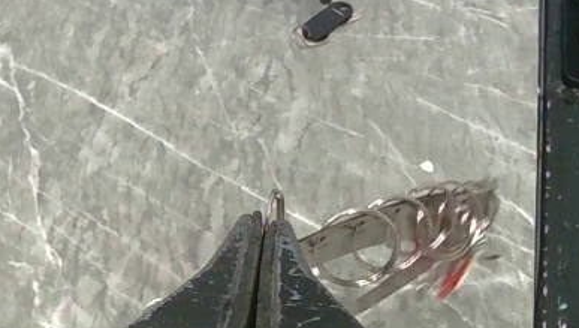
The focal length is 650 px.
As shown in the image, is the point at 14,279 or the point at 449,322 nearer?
the point at 449,322

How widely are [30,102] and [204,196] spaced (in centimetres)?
17.1

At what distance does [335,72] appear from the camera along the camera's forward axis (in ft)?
1.624

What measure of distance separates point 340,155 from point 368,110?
1.74 inches

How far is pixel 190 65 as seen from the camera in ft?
1.678

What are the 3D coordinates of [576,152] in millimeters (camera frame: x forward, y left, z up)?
(438, -196, 8)

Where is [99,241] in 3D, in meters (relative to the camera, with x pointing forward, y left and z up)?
(0.436, 0.128, -0.052)

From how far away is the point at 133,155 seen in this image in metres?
0.471

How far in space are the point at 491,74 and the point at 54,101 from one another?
33.6 centimetres

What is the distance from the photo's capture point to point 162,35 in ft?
1.743

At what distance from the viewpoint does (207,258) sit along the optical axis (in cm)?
42.3

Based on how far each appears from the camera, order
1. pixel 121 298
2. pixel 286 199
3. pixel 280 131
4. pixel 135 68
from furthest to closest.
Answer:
pixel 135 68, pixel 280 131, pixel 286 199, pixel 121 298

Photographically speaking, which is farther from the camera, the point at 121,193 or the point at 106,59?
the point at 106,59

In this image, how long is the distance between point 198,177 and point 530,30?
0.917 feet

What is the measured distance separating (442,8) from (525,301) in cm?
24.8

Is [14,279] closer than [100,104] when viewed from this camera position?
Yes

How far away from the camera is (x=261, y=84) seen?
0.495 metres

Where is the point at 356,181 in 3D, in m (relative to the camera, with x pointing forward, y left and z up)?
(0.443, -0.046, -0.012)

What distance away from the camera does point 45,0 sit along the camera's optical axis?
22.31 inches

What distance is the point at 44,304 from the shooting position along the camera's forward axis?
416 millimetres

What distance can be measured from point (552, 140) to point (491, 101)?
52mm

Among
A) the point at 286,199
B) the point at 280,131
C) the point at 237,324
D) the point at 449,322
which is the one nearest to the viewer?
the point at 237,324

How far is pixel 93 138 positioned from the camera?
482mm
